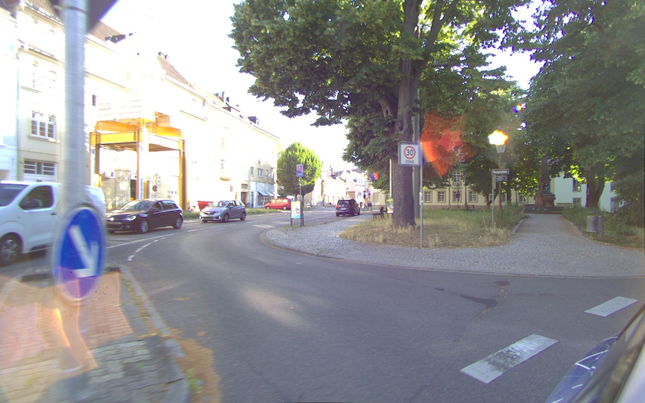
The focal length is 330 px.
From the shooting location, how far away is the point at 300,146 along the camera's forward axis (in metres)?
62.3

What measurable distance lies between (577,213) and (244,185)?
46590 mm

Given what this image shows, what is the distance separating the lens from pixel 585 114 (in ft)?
44.5

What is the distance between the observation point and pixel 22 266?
275 inches

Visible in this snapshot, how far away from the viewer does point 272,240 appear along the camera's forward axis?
11.4 metres

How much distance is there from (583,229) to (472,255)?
8542 mm

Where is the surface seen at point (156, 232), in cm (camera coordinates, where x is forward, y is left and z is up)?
(1401, 678, -143)

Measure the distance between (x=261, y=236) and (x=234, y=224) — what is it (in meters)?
6.13

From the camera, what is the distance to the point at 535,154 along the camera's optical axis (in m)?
42.4

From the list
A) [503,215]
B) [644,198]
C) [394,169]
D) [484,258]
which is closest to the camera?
[484,258]

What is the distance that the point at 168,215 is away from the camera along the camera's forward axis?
15.9 meters

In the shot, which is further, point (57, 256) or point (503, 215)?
point (503, 215)

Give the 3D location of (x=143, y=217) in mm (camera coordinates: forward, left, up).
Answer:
(14314, 7503, -808)

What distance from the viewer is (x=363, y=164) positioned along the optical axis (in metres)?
24.8

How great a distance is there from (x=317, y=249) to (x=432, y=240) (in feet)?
11.4

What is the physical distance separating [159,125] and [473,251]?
89.5 ft

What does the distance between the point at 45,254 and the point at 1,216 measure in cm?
169

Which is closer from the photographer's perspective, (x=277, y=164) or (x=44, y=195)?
(x=44, y=195)

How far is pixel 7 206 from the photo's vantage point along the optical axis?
286 inches

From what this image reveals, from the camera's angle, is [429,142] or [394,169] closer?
[394,169]

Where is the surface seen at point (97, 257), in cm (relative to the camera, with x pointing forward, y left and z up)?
(795, 527, -138)

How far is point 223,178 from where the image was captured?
1971 inches

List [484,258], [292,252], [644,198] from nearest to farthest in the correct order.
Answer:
[484,258], [292,252], [644,198]
